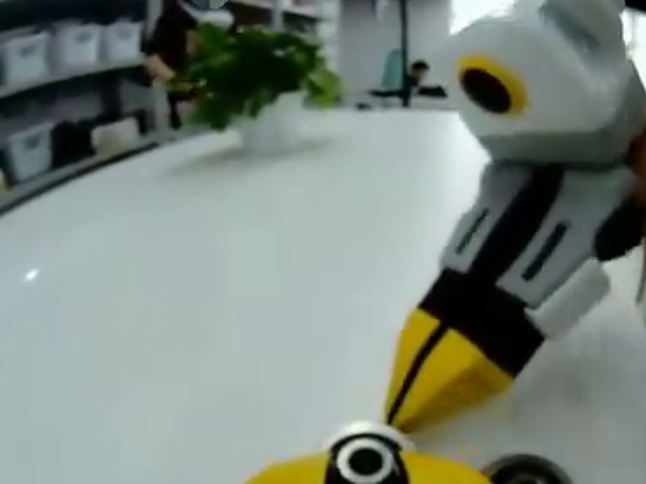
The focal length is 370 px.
Which of the two, the wheel @ (x=365, y=469) or the spot at pixel (x=198, y=110), is further from the camera? Answer in a sentence.
=> The spot at pixel (x=198, y=110) is more distant.
Which of the two, the spot at pixel (x=495, y=184) or the spot at pixel (x=414, y=215), is further from the camera? Answer in a sentence.
=> The spot at pixel (x=414, y=215) is more distant.
Which of the two, the spot at pixel (x=624, y=385) or the spot at pixel (x=65, y=103), is further from the camera? Answer in a sentence.
=> The spot at pixel (x=65, y=103) is more distant.
